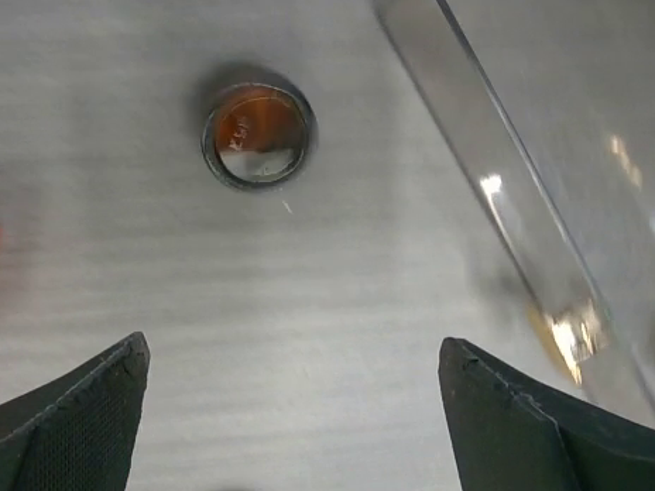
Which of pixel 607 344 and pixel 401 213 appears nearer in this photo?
pixel 401 213

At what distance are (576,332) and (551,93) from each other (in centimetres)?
12.0

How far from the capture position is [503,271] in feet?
0.906

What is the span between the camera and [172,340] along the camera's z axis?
0.858 ft

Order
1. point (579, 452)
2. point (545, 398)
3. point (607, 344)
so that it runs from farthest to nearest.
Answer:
1. point (607, 344)
2. point (545, 398)
3. point (579, 452)

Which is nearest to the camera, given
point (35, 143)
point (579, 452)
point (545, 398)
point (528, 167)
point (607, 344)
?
point (579, 452)

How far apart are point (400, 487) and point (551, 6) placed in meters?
0.247

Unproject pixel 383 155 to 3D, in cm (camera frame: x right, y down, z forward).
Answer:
(2.6, -4.1, 25.9)

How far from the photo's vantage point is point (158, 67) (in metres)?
0.241

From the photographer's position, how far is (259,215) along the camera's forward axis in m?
0.257

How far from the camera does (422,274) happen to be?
27.1 cm

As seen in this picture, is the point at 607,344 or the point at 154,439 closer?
the point at 154,439

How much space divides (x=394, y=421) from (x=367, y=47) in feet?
0.597

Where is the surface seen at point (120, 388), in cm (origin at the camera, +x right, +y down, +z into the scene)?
(-4.7, 3.3, 12.3)

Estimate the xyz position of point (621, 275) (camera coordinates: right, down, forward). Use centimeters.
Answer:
(15.0, 1.6, 28.4)

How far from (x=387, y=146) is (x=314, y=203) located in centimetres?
4.3

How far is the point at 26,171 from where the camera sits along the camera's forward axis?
241 mm

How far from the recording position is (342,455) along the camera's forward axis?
0.925ft

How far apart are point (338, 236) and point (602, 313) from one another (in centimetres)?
14.4

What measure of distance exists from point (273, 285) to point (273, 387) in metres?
0.052

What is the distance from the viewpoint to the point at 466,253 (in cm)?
27.2

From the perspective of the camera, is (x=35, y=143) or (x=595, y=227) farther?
(x=595, y=227)

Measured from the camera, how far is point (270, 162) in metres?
0.253
